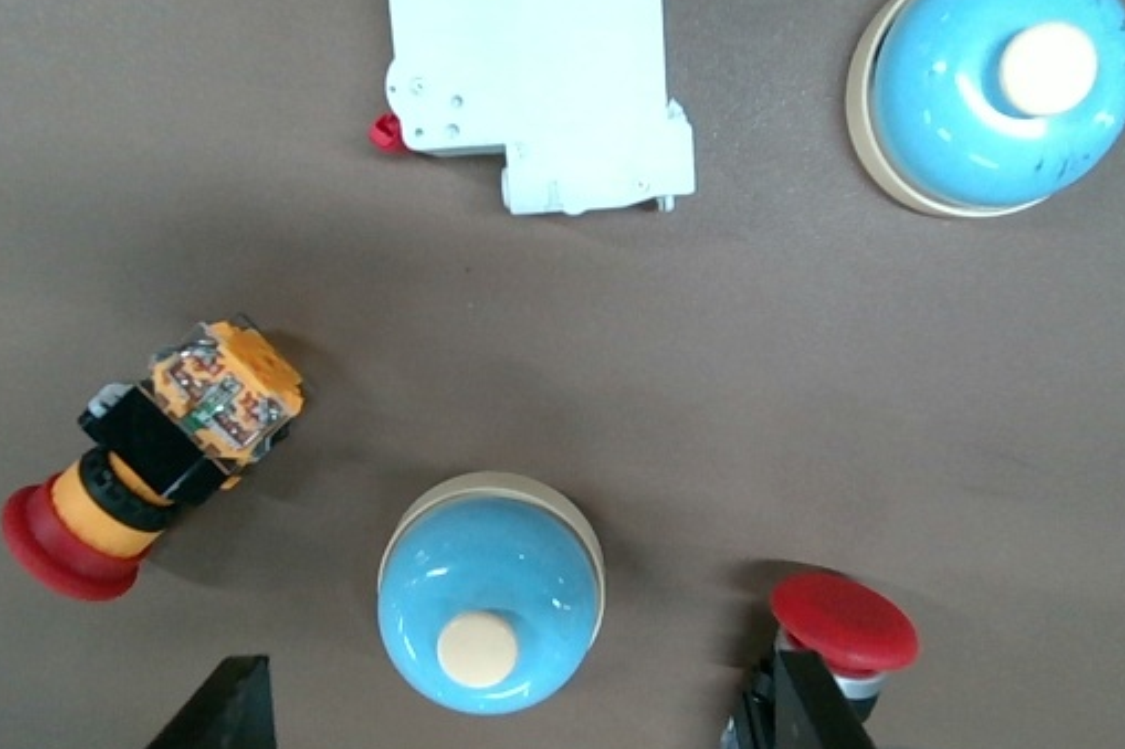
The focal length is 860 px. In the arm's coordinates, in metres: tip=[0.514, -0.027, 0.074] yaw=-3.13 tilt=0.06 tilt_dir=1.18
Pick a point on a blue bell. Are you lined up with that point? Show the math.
Blue bell: at (489, 595)
Where the gripper would land: (538, 562)
Gap right in the image ≈ -0.012 m
Gap up in the image ≈ -0.007 m
Image right, in the arm's axes = (cos(yaw), sin(yaw)) = (cos(-3.13), sin(-3.13)) = (-1.000, -0.012)
Image up, in the arm's axes = (-sin(yaw), cos(yaw)) = (0.012, -1.000)
Move = gap right × image right + gap up × image up = -0.012 × (-1.000, -0.012) + (-0.007) × (0.012, -1.000) = (0.012, 0.007) m
Target = tip + move = (0.514, -0.027) + (0.012, 0.007) = (0.526, -0.020) m
Length of the move = √(0.012² + 0.007²) = 0.014 m
Lined up (within 0.02 m)? 0.014 < 0.02, so yes
